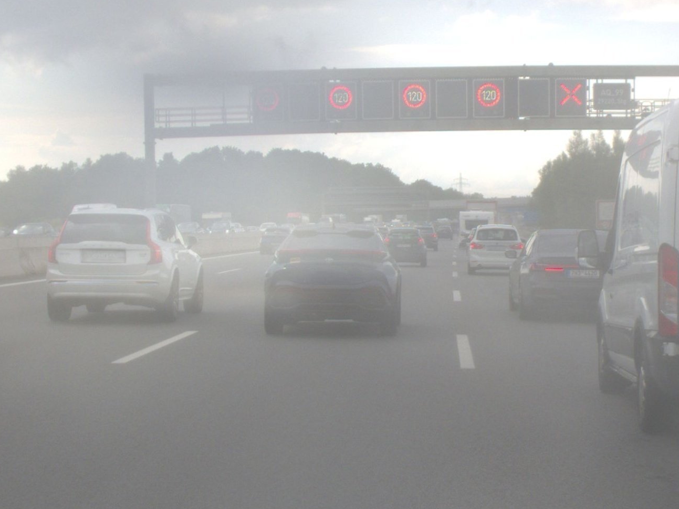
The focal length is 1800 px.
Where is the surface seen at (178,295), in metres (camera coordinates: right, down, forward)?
(-2.36, 0.60, 26.51)

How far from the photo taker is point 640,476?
1125 centimetres

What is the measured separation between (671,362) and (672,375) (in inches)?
6.7

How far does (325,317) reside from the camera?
2287 centimetres

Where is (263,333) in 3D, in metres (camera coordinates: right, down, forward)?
(-0.96, 1.00, 22.87)

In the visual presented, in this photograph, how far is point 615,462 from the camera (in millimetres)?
11623

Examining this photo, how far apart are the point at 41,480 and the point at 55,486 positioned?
236mm

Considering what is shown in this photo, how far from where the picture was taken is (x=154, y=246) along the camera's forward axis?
84.1 ft

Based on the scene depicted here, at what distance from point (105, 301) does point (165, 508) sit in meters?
15.9

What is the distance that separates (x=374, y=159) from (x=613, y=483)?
12.1 metres

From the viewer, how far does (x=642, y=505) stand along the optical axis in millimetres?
10181

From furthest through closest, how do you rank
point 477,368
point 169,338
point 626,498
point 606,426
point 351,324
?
point 169,338 → point 351,324 → point 477,368 → point 606,426 → point 626,498

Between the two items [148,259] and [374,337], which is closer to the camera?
[374,337]

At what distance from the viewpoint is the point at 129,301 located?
25447mm

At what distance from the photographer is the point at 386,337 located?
75.0ft

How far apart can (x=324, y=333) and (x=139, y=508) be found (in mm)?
13257

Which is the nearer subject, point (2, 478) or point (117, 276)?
point (2, 478)

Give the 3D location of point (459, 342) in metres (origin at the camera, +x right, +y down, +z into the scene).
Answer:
(1.58, 1.16, 23.81)

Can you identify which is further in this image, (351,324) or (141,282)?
(141,282)

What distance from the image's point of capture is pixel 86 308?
2565cm

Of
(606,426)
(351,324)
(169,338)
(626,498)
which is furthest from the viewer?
(169,338)

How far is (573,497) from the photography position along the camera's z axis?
10285 millimetres

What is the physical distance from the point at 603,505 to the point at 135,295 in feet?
53.0
